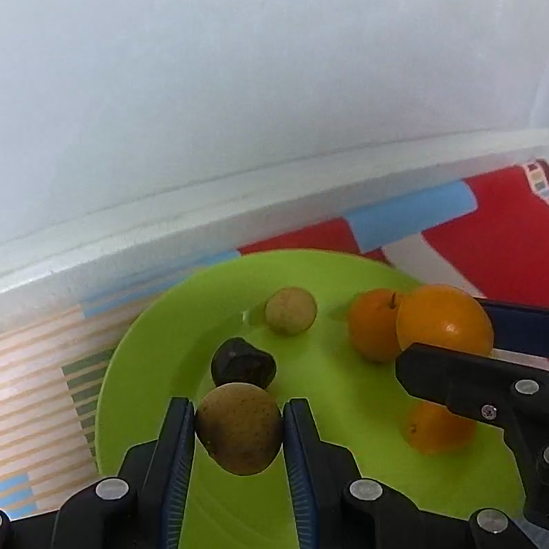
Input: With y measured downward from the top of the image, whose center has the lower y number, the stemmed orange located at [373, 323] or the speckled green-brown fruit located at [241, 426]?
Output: The stemmed orange
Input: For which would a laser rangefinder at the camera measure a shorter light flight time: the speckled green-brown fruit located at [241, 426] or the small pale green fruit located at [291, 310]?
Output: The speckled green-brown fruit
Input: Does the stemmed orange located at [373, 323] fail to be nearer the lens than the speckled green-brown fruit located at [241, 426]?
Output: Yes
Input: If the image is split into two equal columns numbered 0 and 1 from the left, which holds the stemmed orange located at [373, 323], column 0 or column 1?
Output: Column 1
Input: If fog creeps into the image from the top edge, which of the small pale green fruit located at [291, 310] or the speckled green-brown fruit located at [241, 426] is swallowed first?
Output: The small pale green fruit
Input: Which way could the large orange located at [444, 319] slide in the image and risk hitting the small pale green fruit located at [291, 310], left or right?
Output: Left
